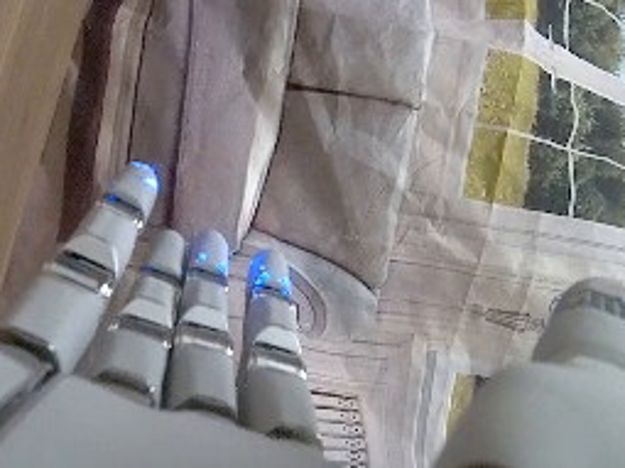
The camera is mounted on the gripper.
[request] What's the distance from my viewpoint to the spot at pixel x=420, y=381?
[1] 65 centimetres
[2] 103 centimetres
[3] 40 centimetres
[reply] [1] 65 centimetres
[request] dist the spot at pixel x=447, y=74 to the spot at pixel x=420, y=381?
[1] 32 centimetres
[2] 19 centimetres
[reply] [1] 32 centimetres
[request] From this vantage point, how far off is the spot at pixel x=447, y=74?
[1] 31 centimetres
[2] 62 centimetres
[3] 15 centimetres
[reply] [2] 62 centimetres
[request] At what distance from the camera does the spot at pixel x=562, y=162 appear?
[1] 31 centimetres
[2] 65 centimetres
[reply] [2] 65 centimetres
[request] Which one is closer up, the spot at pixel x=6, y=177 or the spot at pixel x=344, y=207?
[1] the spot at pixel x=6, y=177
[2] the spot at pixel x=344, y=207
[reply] [1] the spot at pixel x=6, y=177
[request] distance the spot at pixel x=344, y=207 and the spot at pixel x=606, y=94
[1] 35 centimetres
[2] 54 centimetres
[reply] [1] 35 centimetres
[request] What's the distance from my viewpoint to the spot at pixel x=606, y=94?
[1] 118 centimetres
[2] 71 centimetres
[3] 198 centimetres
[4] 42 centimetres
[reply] [2] 71 centimetres
